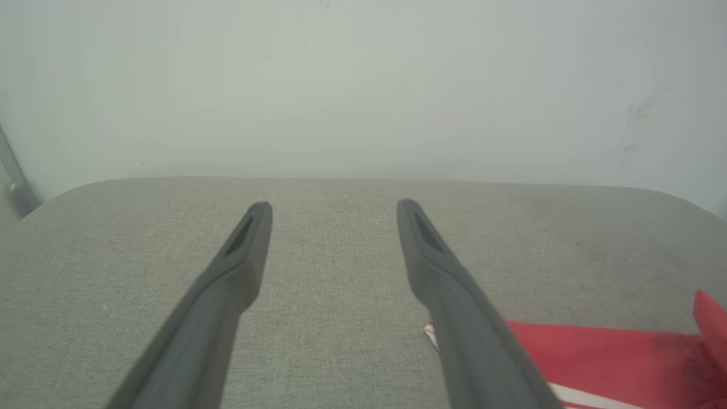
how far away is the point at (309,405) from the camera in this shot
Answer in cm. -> The point at (309,405) sits about 22.6 cm away.
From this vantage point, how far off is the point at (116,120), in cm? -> I'd say 60.3 cm.
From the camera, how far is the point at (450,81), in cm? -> Looks like 63.4 cm.
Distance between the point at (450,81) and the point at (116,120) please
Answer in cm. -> It comes to 68.6 cm.
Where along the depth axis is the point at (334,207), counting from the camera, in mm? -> Roughly 440 mm.
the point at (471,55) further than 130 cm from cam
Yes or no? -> No.
